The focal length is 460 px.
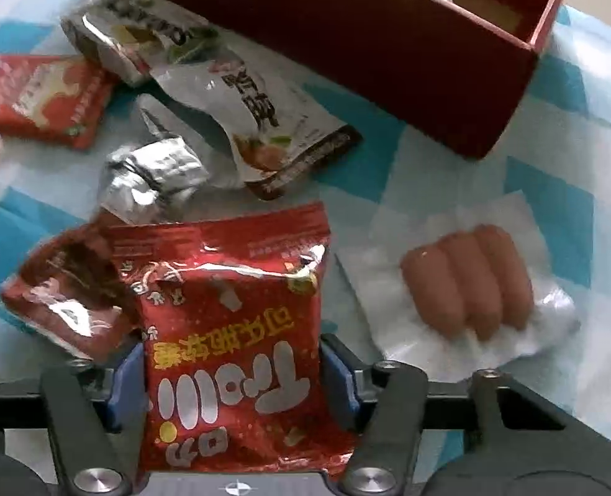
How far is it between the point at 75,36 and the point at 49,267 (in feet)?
0.452

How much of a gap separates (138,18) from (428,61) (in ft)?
0.497

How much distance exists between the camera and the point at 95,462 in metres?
0.059

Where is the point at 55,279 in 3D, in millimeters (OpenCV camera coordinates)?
(-94, 12, 157)

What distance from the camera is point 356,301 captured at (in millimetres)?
179

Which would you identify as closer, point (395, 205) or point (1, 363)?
point (1, 363)

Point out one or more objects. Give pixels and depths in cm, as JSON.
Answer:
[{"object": "silver pouch", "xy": [155, 177], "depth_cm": 17.2}, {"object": "dark red pouch", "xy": [71, 288], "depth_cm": 15.6}, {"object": "white pouch", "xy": [276, 121], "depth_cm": 20.1}]

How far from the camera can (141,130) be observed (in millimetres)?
205

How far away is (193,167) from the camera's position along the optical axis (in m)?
0.179

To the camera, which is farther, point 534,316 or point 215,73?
point 215,73

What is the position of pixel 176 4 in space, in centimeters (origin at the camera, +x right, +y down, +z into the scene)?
(-7.4, -14.8, 24.4)

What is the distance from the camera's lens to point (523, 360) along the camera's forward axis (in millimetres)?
173

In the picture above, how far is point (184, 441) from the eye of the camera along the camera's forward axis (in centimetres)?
11.9

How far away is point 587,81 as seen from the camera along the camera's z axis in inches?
9.90

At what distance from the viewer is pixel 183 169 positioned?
0.177m

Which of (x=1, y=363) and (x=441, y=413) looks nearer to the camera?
(x=441, y=413)

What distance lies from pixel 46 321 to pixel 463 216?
0.577 ft

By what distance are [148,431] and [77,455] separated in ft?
0.204
